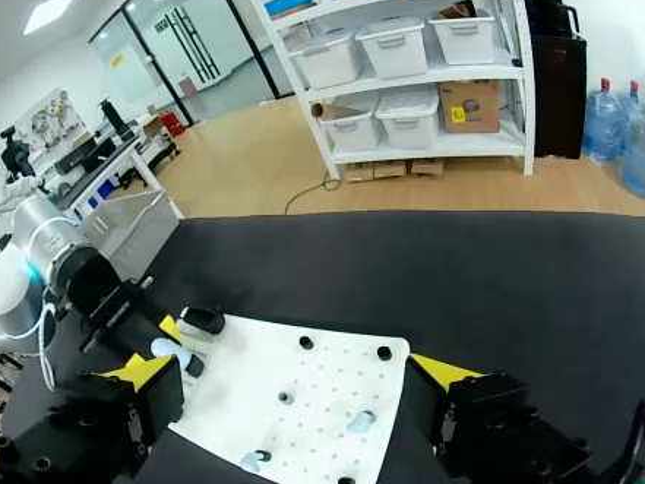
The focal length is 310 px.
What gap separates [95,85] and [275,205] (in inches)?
168.75

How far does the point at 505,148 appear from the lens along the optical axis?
1.329 m

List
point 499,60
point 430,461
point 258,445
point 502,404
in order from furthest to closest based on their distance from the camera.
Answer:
point 499,60, point 258,445, point 430,461, point 502,404

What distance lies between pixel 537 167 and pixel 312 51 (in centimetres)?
130.9

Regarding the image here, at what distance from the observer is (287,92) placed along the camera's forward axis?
136.40 inches

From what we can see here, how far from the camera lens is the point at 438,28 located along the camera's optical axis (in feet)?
3.375

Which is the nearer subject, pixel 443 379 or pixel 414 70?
pixel 443 379

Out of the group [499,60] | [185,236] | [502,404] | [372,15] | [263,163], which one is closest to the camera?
[502,404]

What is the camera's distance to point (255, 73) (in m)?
3.352

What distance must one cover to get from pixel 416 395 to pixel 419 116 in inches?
59.01

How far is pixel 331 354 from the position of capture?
0.930ft

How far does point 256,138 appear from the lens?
280.0 centimetres

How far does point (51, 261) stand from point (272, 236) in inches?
12.29

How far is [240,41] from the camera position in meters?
3.033

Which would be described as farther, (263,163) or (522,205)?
(263,163)

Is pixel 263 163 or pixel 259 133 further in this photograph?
pixel 259 133

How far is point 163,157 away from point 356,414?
3934mm

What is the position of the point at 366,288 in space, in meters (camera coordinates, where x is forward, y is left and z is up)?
(0.331, -0.048, -0.050)

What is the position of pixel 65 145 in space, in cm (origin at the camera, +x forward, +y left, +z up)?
(309.8, 360.6, 142.7)

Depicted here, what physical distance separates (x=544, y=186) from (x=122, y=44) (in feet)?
17.134

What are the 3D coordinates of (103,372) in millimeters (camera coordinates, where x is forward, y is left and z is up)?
(367, 344, -205)

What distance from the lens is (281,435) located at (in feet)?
0.777

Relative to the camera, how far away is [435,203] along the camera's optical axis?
1459mm
